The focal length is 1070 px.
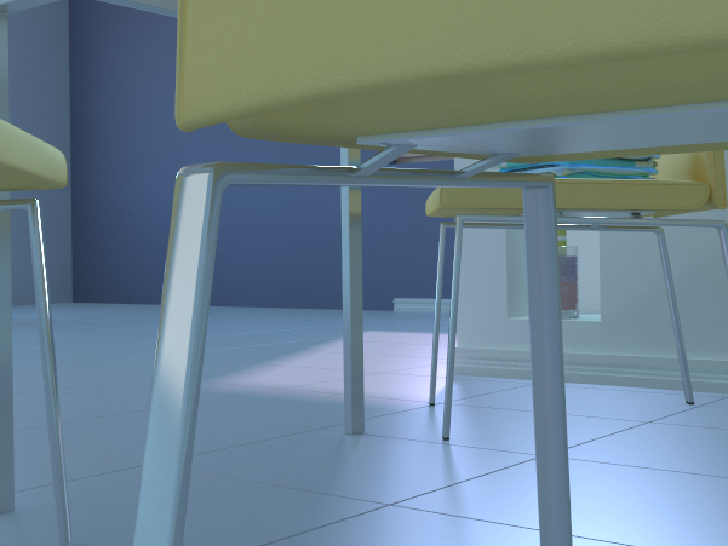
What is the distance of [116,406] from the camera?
1.96 m

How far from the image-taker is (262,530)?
1064 mm

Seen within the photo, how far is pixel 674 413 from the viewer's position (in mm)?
1830

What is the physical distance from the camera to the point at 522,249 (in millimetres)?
2425

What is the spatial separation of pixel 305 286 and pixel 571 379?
11.1ft

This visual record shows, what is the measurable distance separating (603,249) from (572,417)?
538mm

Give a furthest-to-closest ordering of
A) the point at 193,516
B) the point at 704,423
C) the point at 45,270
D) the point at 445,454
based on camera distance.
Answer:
1. the point at 704,423
2. the point at 445,454
3. the point at 193,516
4. the point at 45,270

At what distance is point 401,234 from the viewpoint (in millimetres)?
5209

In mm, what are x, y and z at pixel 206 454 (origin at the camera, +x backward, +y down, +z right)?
(-1474, 250, -217)

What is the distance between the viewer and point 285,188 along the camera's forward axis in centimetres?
565

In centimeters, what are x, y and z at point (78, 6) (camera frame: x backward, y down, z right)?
(-666, -168, -180)

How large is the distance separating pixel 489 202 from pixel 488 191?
0.02 metres

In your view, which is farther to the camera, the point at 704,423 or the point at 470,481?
the point at 704,423

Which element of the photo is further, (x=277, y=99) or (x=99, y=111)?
(x=99, y=111)

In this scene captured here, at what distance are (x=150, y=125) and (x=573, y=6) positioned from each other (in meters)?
6.11

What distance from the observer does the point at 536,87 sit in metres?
0.41

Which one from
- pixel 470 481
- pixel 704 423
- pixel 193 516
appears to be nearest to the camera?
pixel 193 516

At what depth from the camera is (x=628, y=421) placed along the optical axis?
1.74 m

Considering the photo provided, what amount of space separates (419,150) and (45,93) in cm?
634

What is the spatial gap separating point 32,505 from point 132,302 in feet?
17.5

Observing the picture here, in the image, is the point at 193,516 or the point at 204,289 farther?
the point at 193,516

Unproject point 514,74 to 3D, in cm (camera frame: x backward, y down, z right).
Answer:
(-41, -7, 6)

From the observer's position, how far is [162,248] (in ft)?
20.4
